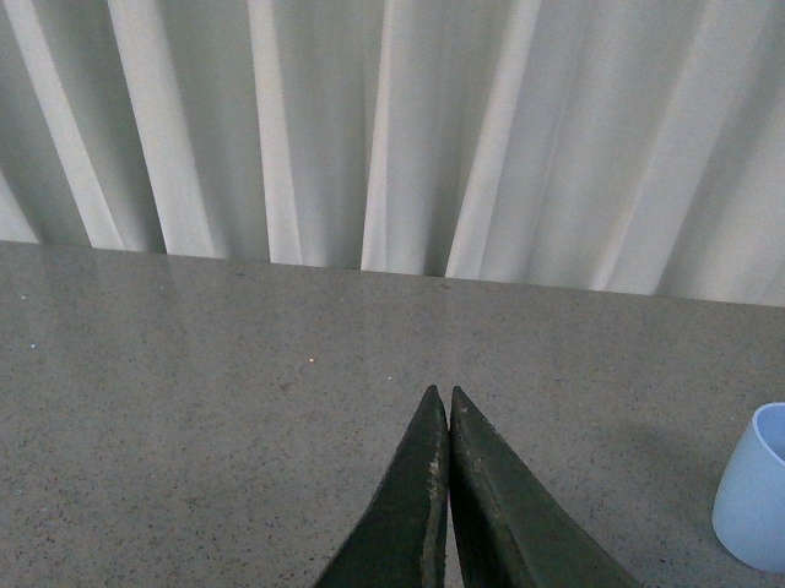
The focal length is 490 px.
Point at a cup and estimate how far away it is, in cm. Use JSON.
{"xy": [748, 520], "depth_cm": 32.7}
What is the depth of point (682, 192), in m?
0.561
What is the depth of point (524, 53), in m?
0.491
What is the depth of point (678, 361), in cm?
53.6
